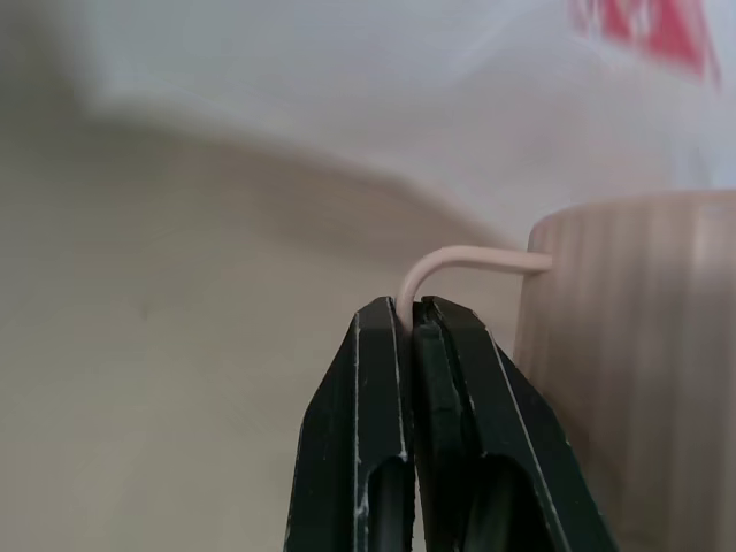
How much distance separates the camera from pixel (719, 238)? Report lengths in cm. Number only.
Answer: 7.1
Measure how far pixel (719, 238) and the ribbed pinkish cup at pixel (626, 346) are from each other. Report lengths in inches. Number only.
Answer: 0.9
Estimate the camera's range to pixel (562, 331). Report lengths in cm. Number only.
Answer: 8.5
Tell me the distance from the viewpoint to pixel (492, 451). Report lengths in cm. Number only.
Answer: 5.7
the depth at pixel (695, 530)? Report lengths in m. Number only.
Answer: 0.066
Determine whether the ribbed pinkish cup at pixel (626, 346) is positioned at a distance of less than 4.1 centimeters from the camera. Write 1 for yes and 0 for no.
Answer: 0
